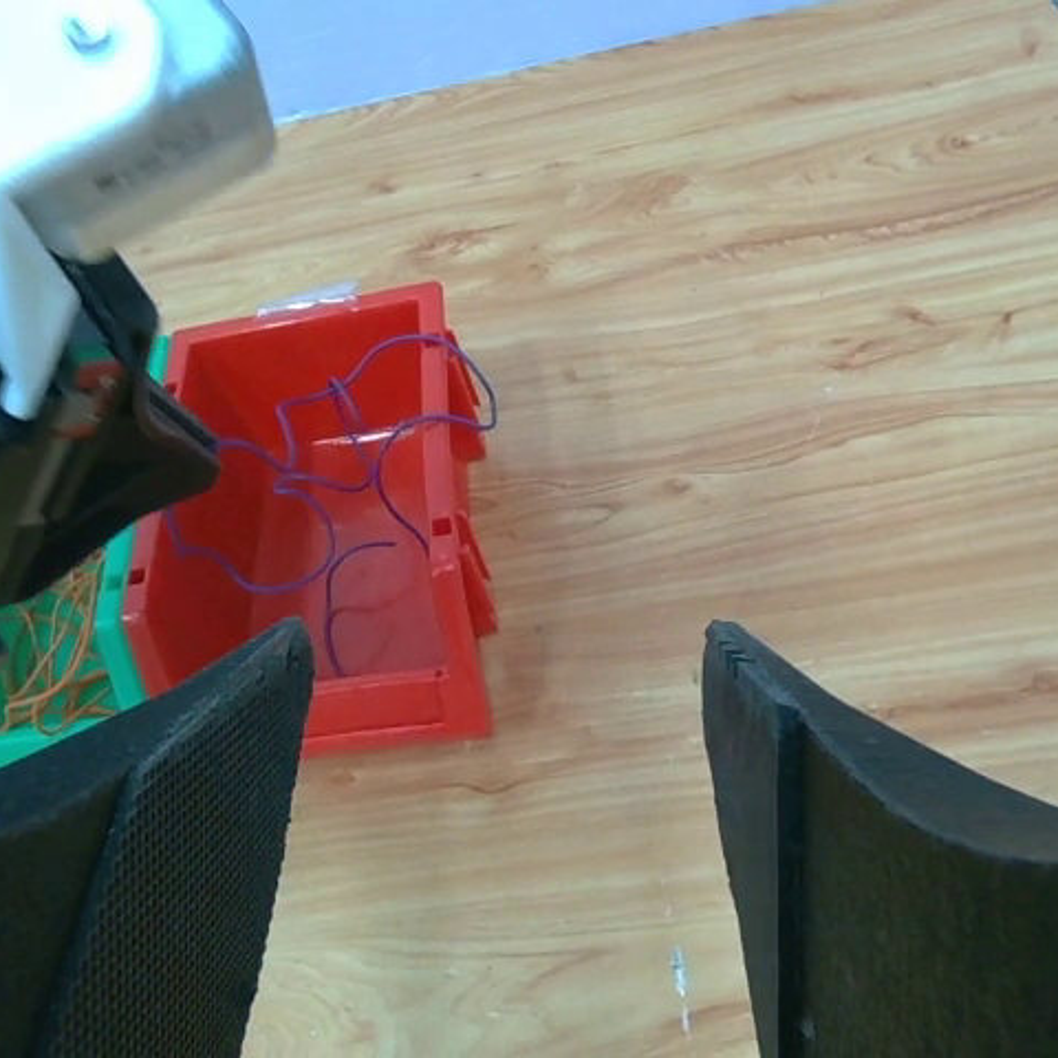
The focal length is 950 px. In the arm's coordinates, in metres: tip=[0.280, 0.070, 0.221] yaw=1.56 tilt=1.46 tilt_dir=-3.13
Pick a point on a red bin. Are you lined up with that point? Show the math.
Red bin: at (395, 706)
Going straight down, the gripper lands at: (649, 924)
Gap right in the image ≈ -0.083 m
Gap up in the image ≈ 0.068 m
Image right, in the arm's axes = (cos(yaw), sin(yaw)) = (cos(1.56), sin(1.56)) = (0.011, 1.000)
Image up, in the arm's axes = (-sin(yaw), cos(yaw)) = (-1.000, 0.011)
Move = gap right * image right + gap up * image up = -0.083 * (0.011, 1.000) + 0.068 * (-1.000, 0.011) = (-0.069, -0.082) m
Goal = tip + move = (0.280, 0.070) + (-0.069, -0.082) = (0.211, -0.012) m
Length of the move = sqrt((-0.069)^2 + (-0.082)^2) = 0.107 m
Lined up (within 0.02 m)? 0.107 >= 0.02, so no
